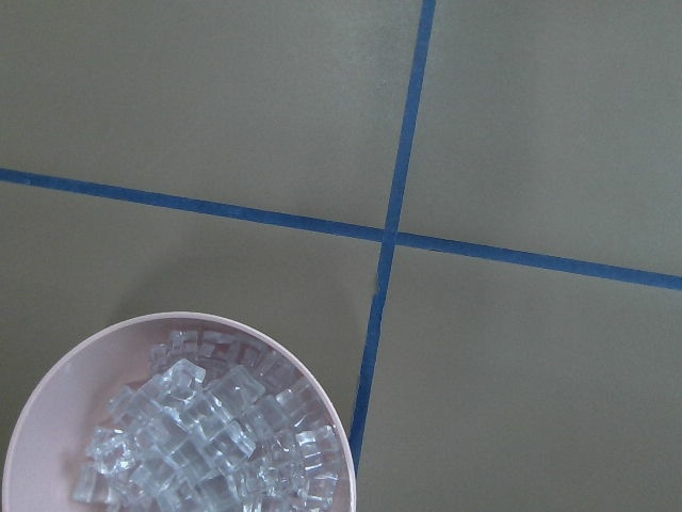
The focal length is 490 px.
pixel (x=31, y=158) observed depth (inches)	15.5
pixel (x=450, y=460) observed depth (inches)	14.2
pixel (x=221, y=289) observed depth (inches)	14.9
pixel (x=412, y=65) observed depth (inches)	15.0
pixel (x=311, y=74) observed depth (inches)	15.2
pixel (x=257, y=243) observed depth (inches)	14.9
